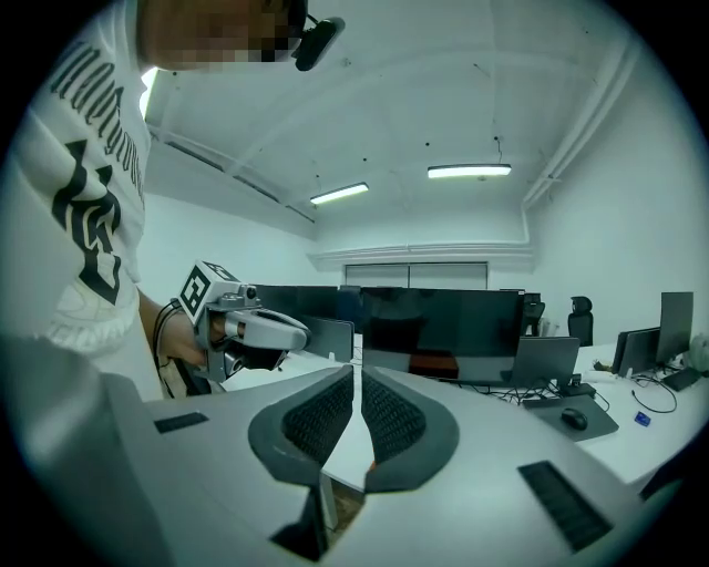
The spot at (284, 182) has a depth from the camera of 10.8 feet.
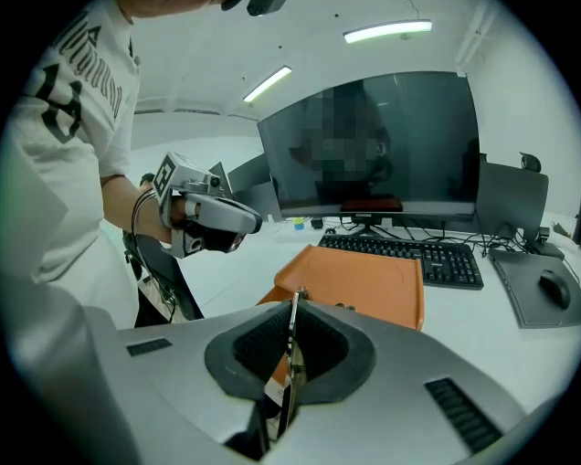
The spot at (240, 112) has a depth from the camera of 10.8 feet.
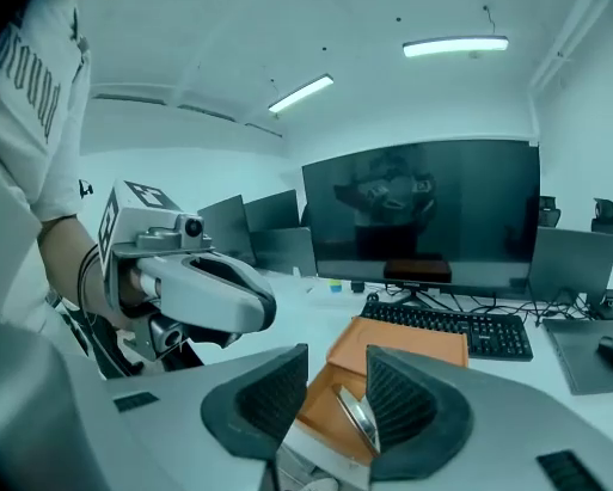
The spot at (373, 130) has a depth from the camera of 10.1 feet.
